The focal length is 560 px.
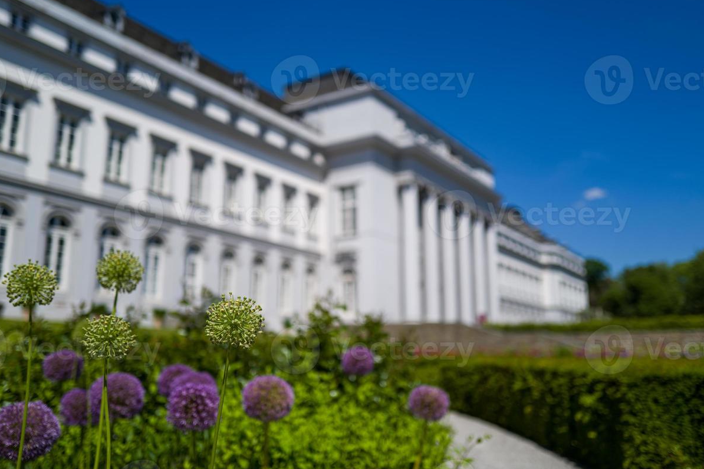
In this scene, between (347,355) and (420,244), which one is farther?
(420,244)

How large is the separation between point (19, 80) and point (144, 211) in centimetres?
757

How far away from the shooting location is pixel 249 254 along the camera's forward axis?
104ft

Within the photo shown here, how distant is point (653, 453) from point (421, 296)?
33032 millimetres

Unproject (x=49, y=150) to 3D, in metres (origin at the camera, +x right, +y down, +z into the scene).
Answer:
(-11.99, -3.33, 21.89)

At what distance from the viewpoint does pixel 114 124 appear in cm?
2492

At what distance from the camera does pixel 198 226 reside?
2858 centimetres

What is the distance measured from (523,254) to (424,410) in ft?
239

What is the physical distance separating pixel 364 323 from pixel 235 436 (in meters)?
3.84

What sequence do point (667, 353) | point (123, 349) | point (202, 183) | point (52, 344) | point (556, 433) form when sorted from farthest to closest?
point (202, 183), point (667, 353), point (556, 433), point (52, 344), point (123, 349)

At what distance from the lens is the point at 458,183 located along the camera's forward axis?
45.4 metres

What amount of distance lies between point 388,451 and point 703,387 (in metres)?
3.80

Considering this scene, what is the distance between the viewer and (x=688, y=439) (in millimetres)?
6300

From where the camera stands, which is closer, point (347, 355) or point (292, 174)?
point (347, 355)

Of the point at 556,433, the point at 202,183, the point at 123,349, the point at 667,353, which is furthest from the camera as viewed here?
the point at 202,183

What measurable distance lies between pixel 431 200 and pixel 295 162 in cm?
1074

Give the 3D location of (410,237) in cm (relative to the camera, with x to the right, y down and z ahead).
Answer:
(397, 18, 3816)

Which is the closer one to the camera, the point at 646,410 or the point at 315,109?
the point at 646,410

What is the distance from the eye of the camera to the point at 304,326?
895cm

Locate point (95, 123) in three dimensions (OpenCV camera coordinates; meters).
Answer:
(-11.12, -4.82, 23.99)

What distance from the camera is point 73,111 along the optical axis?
23.1 metres

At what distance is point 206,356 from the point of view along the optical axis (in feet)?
23.0

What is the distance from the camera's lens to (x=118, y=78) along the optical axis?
24706mm
